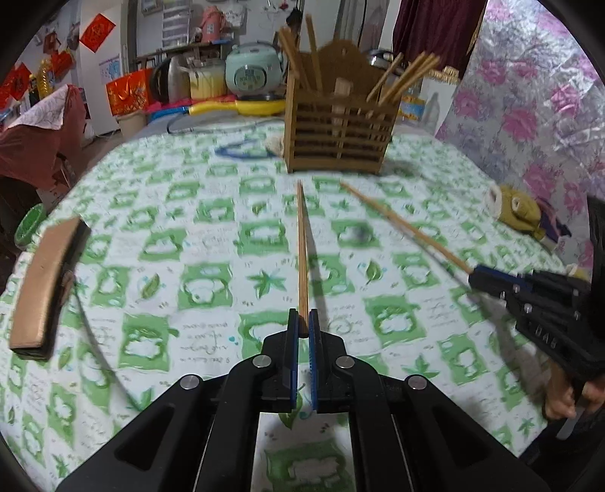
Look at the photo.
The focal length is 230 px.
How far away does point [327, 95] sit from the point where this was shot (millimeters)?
Its depth is about 230 mm.
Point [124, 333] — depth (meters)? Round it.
Estimated at 0.13 m.
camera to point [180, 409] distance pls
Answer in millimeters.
Roughly 49 mm.
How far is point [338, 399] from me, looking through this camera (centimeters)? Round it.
About 6 cm from the camera.
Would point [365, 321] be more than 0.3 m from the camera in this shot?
No
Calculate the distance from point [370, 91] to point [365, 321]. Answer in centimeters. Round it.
The distance is about 32 cm.
